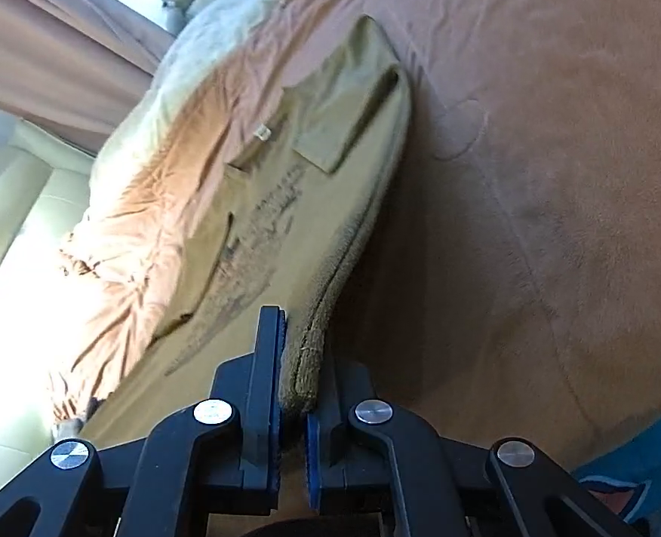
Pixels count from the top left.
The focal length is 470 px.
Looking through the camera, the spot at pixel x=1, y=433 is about 1087 millimeters away.
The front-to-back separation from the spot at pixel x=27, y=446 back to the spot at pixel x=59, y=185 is 764 millimeters.
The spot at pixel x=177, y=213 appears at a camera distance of 1176 millimeters.
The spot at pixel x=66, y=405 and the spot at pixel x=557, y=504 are 1293 millimeters apart.
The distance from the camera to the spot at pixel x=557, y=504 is 65 millimeters.
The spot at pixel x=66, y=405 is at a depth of 1086 millimeters.
